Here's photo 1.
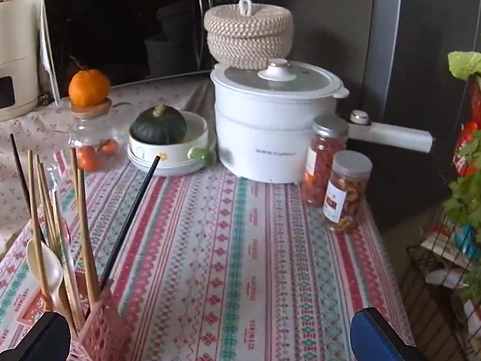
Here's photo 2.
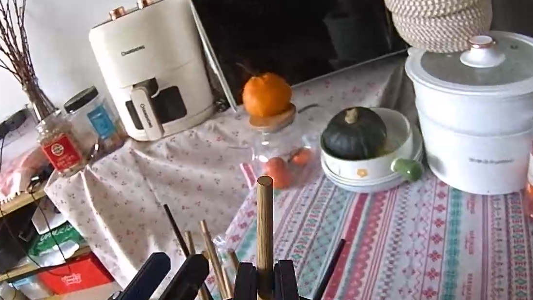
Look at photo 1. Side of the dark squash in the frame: left.
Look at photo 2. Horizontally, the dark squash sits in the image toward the right.
